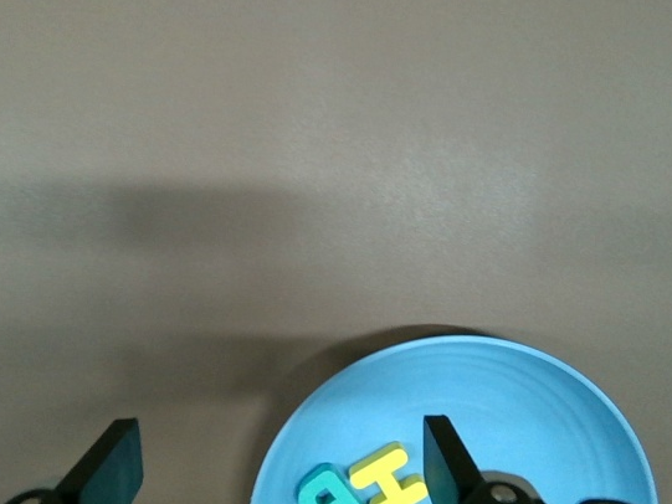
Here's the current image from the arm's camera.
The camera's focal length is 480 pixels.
Find the distance between pixel (446, 201) and the blue plate at pixel (535, 409). Answer in a sentence.

Going straight from pixel (446, 201) to the blue plate at pixel (535, 409) covers 11.4 cm.

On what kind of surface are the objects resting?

A plain, greyish-beige surface

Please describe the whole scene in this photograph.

A round blue plate lies on a plain greyish-beige surface, partly cut off by the bottom edge of the image. A yellow letter H and a teal letter-like piece rest on it. The dark jaws of a gripper extend into view from the bottom, and soft shadows fall across the surface.

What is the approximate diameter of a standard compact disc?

About 12 centimetres

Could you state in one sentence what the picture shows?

The picture shows a gripper's dark jaws near a round blue plate that holds a yellow letter H and a teal letter-like piece.

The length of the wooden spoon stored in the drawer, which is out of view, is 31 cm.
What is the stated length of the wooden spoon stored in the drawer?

The wooden spoon is stated to be 31 cm long.

Estimate the camera's range to the blue plate at pixel (535, 409). Answer in a sentence.

The camera depth at the blue plate at pixel (535, 409) is 24.7 cm.

